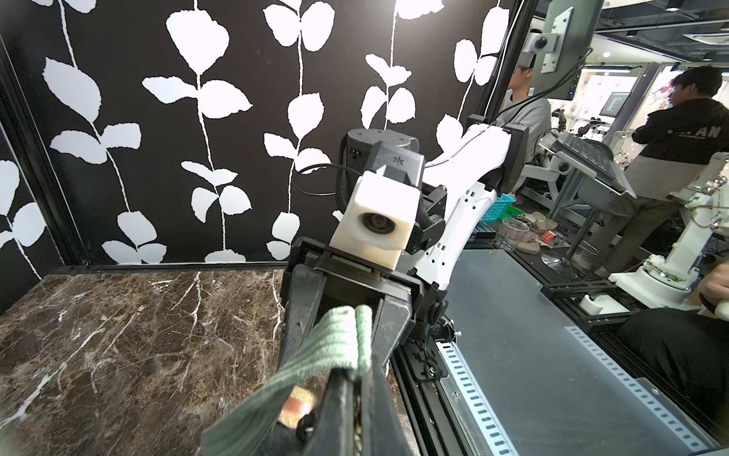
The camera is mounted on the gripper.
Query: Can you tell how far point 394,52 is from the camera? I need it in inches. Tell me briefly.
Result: 23.4 inches, roughly.
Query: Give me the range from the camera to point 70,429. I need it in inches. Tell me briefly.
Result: 13.8 inches, roughly.
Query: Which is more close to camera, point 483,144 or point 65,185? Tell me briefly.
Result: Point 483,144, by the look of it.
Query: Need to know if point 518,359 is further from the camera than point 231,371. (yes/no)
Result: yes
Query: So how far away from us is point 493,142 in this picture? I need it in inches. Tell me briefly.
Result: 14.9 inches, roughly.
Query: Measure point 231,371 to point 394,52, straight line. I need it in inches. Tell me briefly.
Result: Roughly 27.7 inches.
